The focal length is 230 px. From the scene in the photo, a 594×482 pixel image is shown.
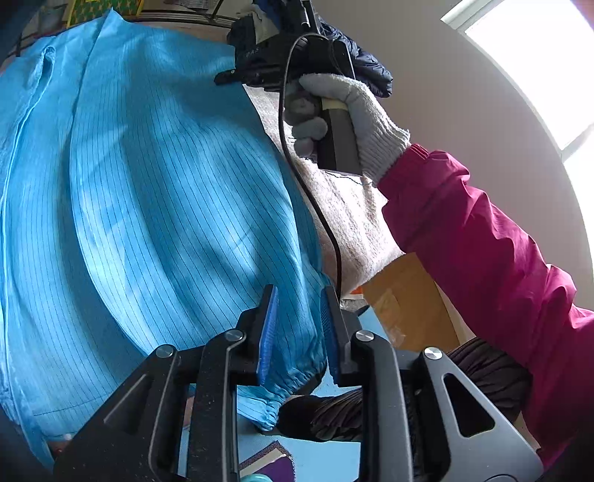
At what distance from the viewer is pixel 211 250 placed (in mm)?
149

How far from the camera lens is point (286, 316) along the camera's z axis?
0.15 m

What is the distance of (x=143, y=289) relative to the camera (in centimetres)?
11.9

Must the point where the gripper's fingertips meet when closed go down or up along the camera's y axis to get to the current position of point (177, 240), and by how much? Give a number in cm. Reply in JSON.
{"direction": "up", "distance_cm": 3.1}

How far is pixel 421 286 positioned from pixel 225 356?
3.358 ft

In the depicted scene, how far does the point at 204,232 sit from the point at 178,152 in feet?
0.25

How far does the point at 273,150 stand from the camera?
0.22 metres

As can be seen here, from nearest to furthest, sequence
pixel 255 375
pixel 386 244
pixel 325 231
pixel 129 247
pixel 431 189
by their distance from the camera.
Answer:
1. pixel 255 375
2. pixel 129 247
3. pixel 431 189
4. pixel 325 231
5. pixel 386 244

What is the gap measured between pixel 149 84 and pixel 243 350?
0.29 meters

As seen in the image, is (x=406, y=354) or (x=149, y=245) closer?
(x=406, y=354)

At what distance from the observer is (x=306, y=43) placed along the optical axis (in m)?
0.17

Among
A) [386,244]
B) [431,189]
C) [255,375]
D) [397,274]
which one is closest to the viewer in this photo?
[255,375]

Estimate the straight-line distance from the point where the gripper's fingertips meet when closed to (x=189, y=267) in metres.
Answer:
0.07

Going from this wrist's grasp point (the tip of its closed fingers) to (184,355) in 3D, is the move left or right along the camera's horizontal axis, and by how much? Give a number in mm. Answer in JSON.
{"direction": "left", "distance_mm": 43}

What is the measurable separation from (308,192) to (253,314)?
164 millimetres

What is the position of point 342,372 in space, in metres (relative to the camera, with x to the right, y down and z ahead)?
(0.015, 0.046, 0.066)

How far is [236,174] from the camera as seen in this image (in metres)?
0.18

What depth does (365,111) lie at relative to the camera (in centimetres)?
17.9

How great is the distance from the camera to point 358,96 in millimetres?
176

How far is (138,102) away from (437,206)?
0.32m

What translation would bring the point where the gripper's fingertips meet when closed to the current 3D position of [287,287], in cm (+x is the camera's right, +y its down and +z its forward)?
(-0.6, 0.2, 2.9)

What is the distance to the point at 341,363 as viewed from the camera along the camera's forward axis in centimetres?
7.0

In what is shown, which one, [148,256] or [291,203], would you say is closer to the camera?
[148,256]

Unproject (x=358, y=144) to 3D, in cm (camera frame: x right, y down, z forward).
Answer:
(5.7, -8.5, 19.6)

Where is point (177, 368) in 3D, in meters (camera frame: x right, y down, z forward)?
(-0.043, 0.048, 0.064)

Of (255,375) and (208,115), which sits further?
(208,115)

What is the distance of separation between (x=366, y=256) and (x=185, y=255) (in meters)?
0.19
